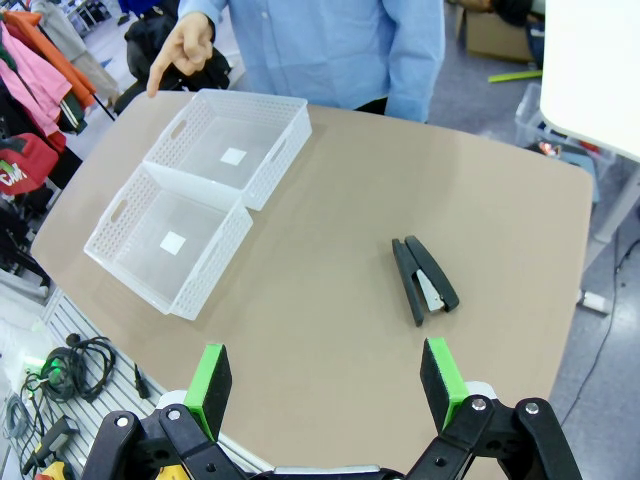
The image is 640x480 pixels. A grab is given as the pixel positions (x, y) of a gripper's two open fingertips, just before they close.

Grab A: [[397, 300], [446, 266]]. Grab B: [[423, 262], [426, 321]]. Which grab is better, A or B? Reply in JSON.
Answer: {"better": "A", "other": "too_narrow"}

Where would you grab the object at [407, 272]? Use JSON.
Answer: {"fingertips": [[396, 290], [444, 267]]}

